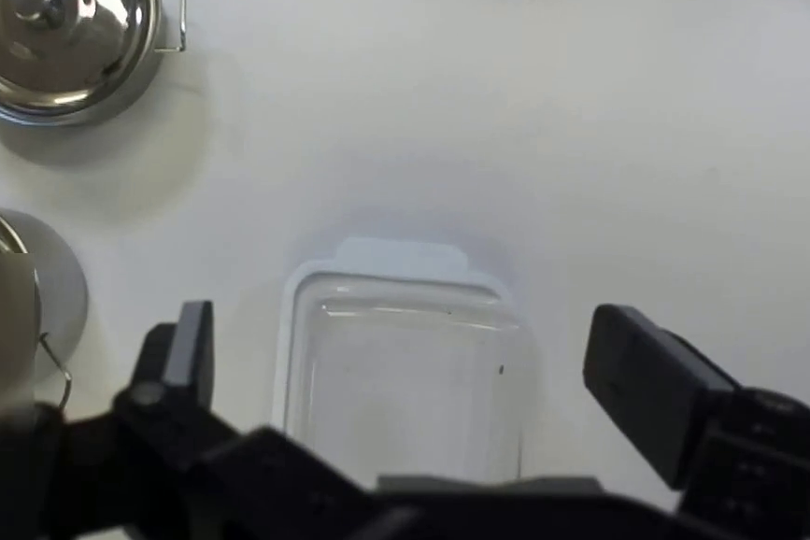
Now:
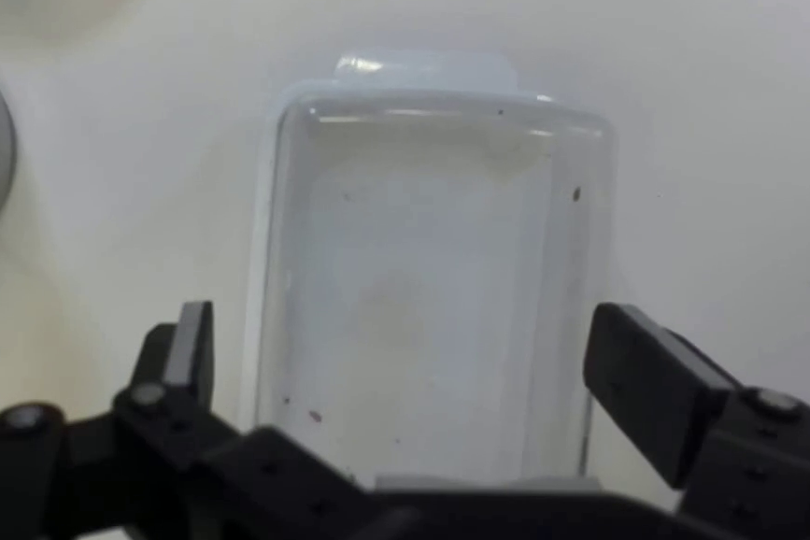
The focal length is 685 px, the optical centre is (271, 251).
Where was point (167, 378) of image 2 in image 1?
on the gripper
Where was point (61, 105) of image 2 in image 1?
[125, 270]
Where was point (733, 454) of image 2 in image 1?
on the gripper
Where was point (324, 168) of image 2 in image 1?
[327, 325]
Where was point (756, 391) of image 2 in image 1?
on the gripper
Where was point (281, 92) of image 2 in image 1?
[295, 267]
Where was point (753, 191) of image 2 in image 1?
hidden
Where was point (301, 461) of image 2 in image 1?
on the gripper
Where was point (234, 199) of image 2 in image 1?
[258, 346]
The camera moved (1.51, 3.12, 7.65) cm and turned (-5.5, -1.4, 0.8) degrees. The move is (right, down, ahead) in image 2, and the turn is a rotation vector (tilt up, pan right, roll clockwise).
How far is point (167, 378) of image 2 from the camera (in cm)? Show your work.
In image 1: it moves with the camera, so can't triangulate
Depth ~ 12.3 cm
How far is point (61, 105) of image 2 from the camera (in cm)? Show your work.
In image 1: (125, 270)
Lens distortion: small
Without the rotation = (125, 270) rotated by (5.5, 1.4, -0.8) degrees = (142, 206)
Disparity in y = 206 - 105 = 101 px
Pixels from centre = 206 - 251 = -45 px
Depth = (focal length * move down - pixels from centre * move ahead) / disparity = (685 * 3.12 - (-45) * 7.65) / 101 = (2137.2 - (-344.25)) / 101 = 2481.45 / 101 = 24.6 cm
